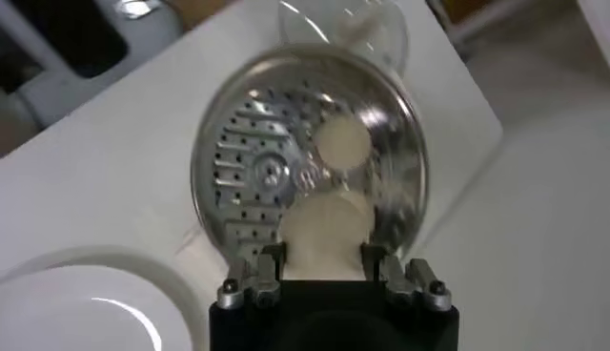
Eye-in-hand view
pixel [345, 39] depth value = 0.579 metres
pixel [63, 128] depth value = 0.447 metres
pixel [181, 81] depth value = 0.509 metres
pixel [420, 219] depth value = 0.402 metres
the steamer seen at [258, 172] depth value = 0.397 metres
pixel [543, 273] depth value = 0.448 metres
